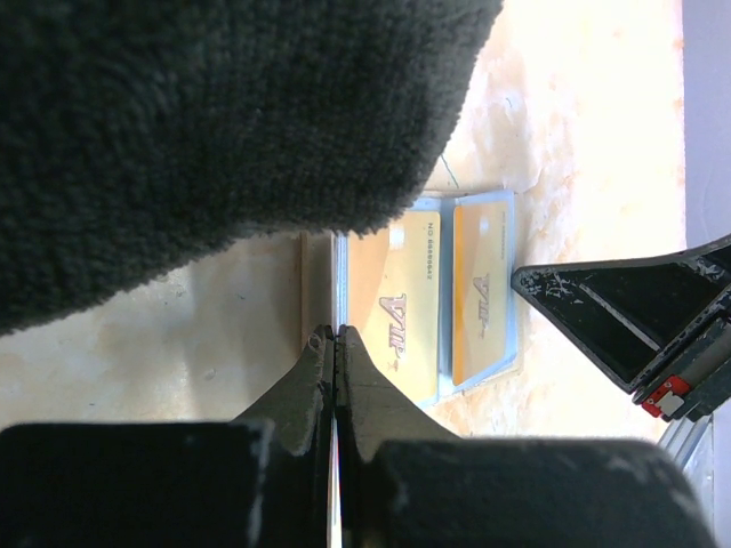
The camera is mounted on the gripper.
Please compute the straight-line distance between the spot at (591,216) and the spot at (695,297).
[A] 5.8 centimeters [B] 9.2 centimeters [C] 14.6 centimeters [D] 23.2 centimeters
[C]

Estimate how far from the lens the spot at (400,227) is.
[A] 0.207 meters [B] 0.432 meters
[A]

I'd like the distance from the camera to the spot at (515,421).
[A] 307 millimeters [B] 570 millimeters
[A]

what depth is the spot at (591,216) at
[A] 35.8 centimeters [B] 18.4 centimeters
[A]

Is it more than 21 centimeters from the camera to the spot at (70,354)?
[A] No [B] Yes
[A]

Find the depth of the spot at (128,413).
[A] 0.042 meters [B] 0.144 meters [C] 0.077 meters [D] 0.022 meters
[B]

